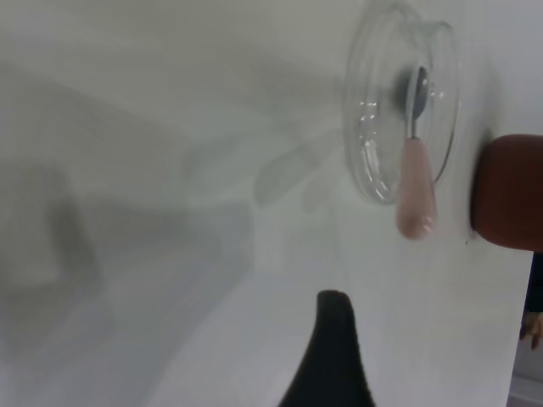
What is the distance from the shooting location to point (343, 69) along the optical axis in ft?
0.699

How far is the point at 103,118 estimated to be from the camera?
12.1 cm

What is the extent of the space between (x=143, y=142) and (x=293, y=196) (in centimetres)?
7.6

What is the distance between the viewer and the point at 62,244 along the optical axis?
11.6 centimetres

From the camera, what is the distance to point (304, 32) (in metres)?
0.186

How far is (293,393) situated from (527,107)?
58.1cm

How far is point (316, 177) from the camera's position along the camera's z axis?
207 millimetres

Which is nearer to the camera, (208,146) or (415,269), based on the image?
(208,146)

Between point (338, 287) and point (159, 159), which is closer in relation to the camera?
point (159, 159)

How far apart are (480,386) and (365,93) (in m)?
0.474

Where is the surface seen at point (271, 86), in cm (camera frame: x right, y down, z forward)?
(-0.2, -4.1, 17.4)

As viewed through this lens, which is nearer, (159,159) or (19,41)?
(19,41)

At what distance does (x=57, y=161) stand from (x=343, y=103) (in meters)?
0.133

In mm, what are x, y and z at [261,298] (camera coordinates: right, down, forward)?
(-6, 32, 186)

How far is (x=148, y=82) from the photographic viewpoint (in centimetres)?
13.0

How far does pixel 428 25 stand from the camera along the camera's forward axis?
0.285m

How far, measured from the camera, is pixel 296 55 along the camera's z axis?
0.183 m

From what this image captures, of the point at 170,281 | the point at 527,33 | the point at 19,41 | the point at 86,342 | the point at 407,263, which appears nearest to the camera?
the point at 19,41

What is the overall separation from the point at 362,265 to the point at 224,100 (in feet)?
0.436

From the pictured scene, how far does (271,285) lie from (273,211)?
0.028m

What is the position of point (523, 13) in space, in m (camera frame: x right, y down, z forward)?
(0.231, -0.185, 0.494)

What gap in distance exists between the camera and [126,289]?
133mm

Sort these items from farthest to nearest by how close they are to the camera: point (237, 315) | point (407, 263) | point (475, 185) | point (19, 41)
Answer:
point (475, 185)
point (407, 263)
point (237, 315)
point (19, 41)
